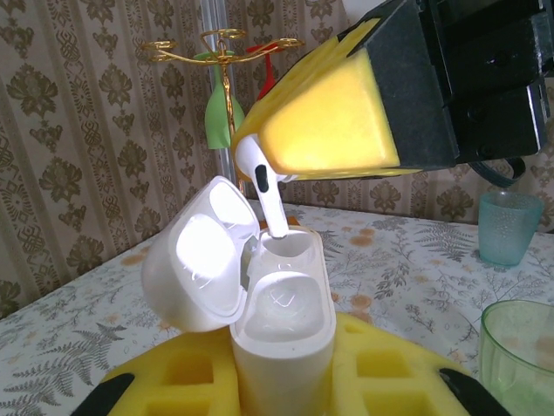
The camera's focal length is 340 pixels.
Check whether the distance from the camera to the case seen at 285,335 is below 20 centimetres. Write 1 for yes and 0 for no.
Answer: 1
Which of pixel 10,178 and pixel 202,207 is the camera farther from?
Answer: Pixel 10,178 sits farther back.
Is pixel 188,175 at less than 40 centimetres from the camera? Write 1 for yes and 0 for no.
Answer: 0
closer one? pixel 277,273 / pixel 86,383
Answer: I'd say pixel 277,273.
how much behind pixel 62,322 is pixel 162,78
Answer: Roughly 24.4 centimetres farther from the camera.
